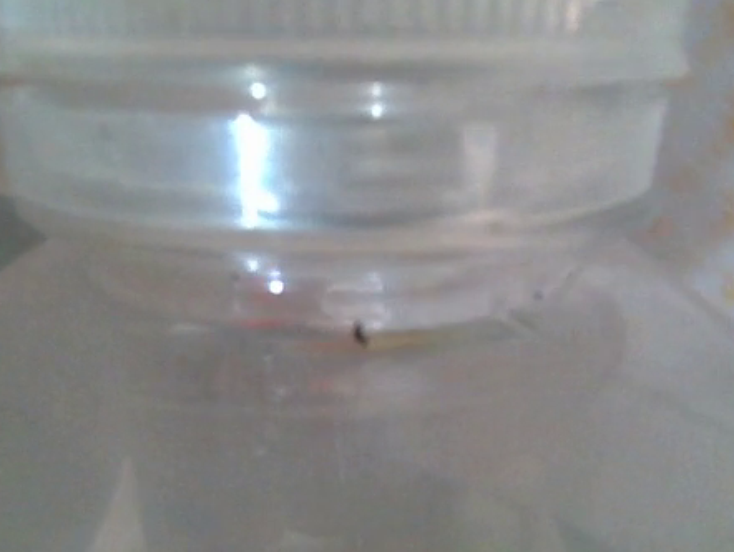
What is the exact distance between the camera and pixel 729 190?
0.585 m

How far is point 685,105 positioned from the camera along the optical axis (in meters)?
0.537

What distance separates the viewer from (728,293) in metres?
0.661

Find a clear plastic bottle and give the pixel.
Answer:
(334, 250)

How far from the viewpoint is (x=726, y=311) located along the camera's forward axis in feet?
2.225
